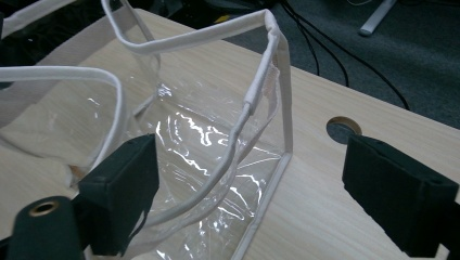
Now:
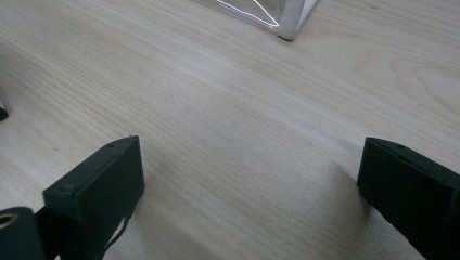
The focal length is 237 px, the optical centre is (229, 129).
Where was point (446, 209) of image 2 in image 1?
on the gripper
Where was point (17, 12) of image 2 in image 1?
out of view
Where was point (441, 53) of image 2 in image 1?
out of view
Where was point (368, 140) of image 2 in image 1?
on the gripper
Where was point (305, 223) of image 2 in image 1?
out of view
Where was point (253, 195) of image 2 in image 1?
out of view
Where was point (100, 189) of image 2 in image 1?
on the gripper
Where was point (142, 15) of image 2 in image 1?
out of view
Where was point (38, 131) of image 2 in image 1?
out of view
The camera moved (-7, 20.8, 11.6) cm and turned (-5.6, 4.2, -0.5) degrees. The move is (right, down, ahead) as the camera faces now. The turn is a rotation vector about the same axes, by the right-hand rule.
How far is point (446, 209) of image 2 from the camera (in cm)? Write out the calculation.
Same point in image 1: it moves with the camera, so can't triangulate
Depth ≈ 5.6 cm
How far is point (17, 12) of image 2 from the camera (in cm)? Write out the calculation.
Same point in image 1: out of view, so can't triangulate
Depth ≈ 15.0 cm
